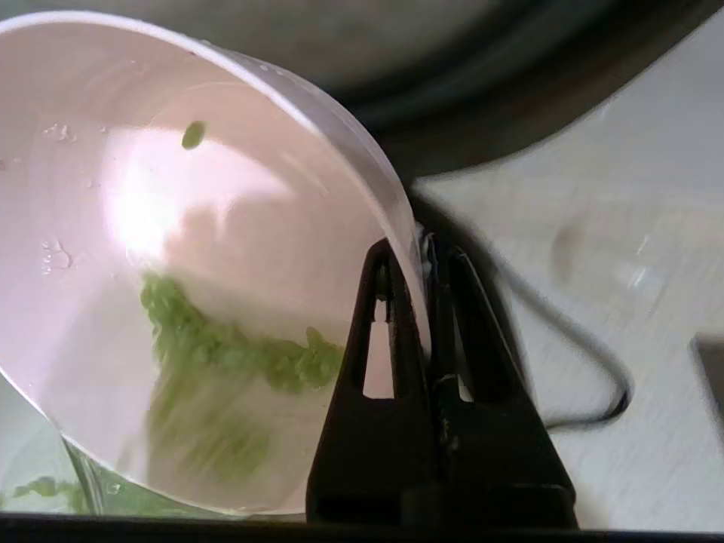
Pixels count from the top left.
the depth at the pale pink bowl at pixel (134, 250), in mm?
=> Close to 202 mm.
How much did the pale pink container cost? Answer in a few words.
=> Can't tell from the photo
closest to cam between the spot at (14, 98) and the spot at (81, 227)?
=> That would be the spot at (14, 98).
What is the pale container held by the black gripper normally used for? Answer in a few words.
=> Holding food or liquids
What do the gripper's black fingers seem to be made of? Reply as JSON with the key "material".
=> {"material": "plastic"}
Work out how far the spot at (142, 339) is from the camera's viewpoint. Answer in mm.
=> 200 mm from the camera.
